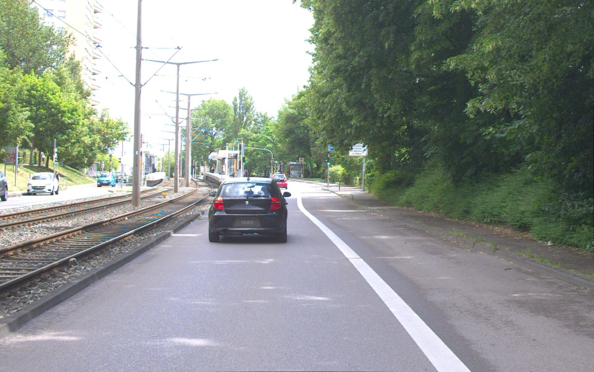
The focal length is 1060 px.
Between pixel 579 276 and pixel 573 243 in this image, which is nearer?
pixel 579 276

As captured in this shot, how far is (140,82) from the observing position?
47893 millimetres

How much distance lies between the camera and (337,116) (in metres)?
47.0

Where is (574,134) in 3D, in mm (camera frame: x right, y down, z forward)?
(5509, -940, 20878)

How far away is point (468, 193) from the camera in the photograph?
33914mm

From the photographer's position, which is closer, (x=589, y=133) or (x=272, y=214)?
(x=589, y=133)

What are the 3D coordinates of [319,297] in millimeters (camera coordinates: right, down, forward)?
(302, 1401, 12962)

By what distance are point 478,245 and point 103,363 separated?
14.8 metres

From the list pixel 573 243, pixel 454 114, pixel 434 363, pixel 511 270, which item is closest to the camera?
pixel 434 363

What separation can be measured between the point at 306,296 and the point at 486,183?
19.8 m

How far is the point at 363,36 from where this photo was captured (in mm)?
29911

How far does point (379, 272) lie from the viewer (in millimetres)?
16392

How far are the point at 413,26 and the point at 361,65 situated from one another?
100 inches

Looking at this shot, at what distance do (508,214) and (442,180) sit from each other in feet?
42.6

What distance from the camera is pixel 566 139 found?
2305 cm

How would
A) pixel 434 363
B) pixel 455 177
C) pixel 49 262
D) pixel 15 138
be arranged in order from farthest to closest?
pixel 15 138, pixel 455 177, pixel 49 262, pixel 434 363

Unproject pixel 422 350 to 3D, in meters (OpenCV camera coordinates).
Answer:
(1.10, 1.44, 9.19)

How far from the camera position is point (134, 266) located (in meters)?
16.8

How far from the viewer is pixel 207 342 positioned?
9.65m

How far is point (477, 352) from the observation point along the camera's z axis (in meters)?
9.00

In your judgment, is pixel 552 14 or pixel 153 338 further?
pixel 552 14

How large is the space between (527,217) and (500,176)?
704 cm

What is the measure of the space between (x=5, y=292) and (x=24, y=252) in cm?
700
